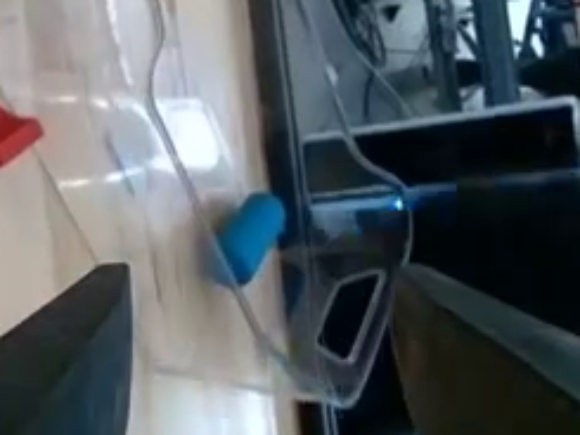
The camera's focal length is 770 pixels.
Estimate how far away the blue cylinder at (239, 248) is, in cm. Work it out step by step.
Actual span ≈ 6.4 cm
Opposite edges: (218, 279), (275, 197)
Span in pixels = √((275 - 218)² + (279 - 197)²) = 100 px
Depth = focal length × actual span / span in pixels = 770 × 6.4 / 100 = 49.3 cm
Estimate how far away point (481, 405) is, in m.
0.081
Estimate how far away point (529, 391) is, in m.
0.071
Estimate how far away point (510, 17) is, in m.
2.897
